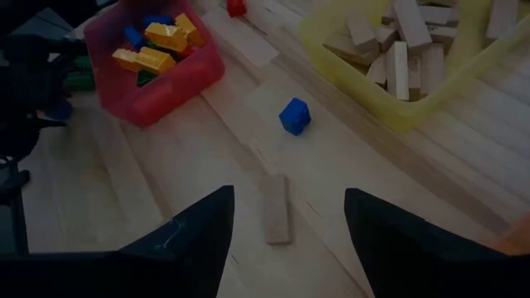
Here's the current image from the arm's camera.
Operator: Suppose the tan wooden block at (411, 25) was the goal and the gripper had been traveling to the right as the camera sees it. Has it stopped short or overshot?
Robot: Stopped short.
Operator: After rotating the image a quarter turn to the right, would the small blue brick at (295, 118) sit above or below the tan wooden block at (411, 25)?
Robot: Above.
